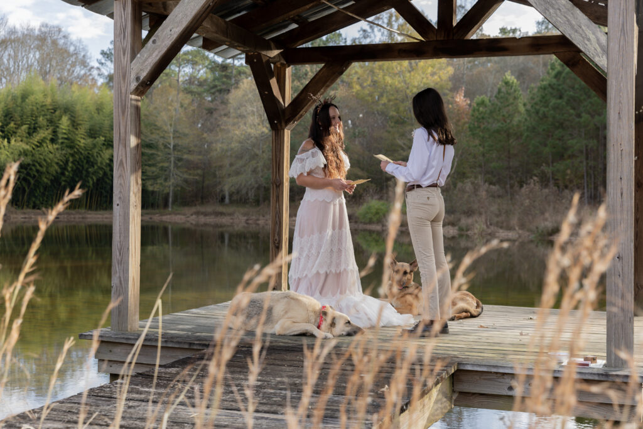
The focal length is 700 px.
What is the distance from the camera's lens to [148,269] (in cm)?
1363

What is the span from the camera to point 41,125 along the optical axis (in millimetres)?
26812

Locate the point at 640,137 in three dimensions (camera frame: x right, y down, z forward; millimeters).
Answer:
(2694, -652, 5887)

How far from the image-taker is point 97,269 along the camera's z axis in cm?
1341

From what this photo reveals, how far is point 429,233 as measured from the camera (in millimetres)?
4305

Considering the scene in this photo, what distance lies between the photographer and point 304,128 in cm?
2659

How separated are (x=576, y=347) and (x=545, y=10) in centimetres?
294

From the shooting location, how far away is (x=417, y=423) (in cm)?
311

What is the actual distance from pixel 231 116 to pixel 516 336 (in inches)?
995

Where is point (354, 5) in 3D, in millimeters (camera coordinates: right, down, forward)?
(313, -1988, 6633)

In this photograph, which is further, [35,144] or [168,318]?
[35,144]

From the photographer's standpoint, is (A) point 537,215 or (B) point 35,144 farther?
(B) point 35,144

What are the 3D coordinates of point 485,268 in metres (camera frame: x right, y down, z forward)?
(3.35, 1.10, 14.23)

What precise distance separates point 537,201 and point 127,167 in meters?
18.3

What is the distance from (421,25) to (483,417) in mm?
3351

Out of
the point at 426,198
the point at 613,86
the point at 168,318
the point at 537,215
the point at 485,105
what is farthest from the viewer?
the point at 485,105

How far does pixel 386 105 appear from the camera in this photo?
88.6ft

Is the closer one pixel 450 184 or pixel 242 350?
pixel 242 350

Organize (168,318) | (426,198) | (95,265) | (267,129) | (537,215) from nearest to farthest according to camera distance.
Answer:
(426,198) < (168,318) < (95,265) < (537,215) < (267,129)

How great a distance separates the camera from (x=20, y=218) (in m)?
25.2

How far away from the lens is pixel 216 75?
32.9m

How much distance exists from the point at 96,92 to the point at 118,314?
32.6m

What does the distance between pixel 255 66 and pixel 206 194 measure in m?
25.7
